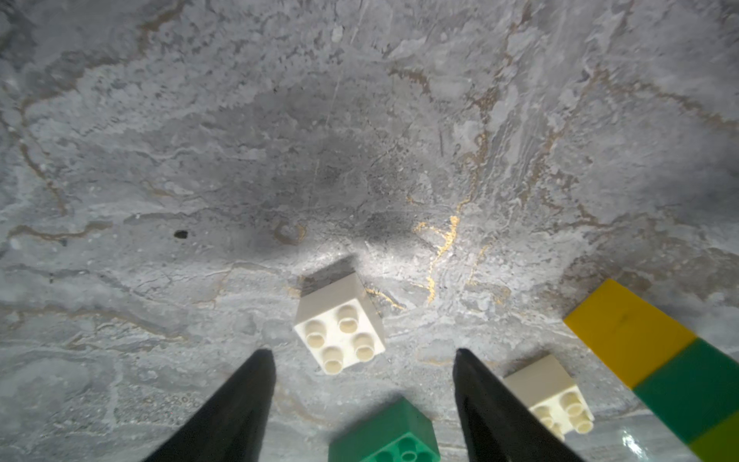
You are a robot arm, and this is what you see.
Taken left-right from the claw, the white square brick located at (340, 331) is located 1.1 centimeters left.
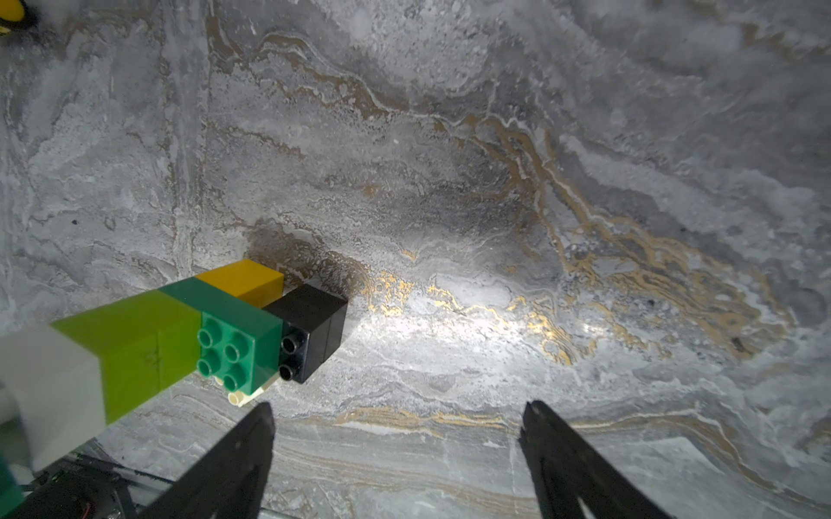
Taken left-right from the claw, the white lego brick located at (62, 420) is located 11.1 centimeters left.
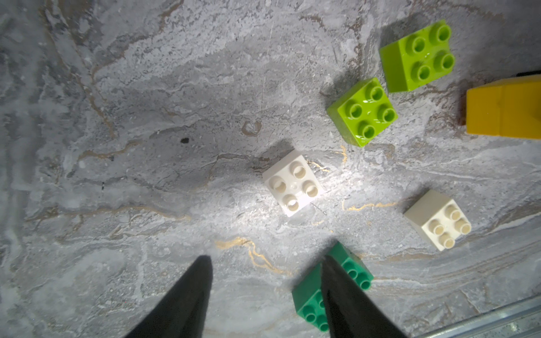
Taken left-right from the claw, the lime green brick located at (418, 59) is located 9.7 centimeters right.
